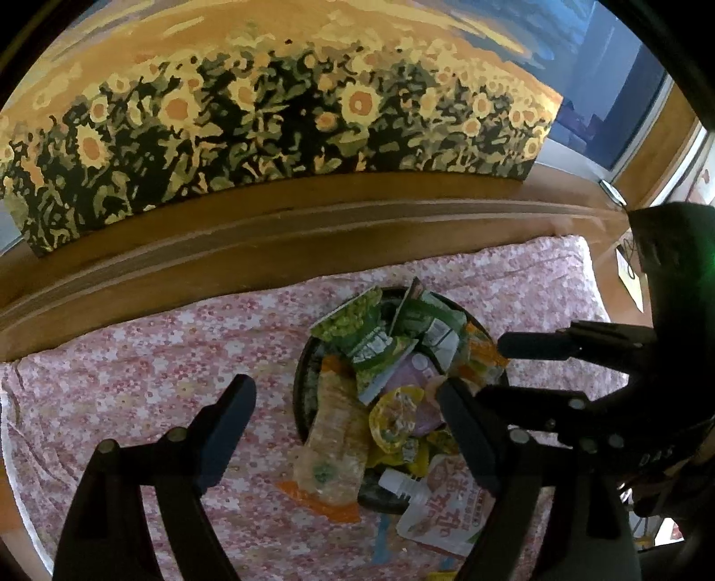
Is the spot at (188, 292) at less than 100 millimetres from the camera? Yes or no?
No

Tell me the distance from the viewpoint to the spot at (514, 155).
207 millimetres

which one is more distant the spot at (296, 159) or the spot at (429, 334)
The spot at (429, 334)

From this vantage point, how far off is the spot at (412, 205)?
187 millimetres

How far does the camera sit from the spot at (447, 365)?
194 millimetres

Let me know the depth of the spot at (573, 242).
290 millimetres

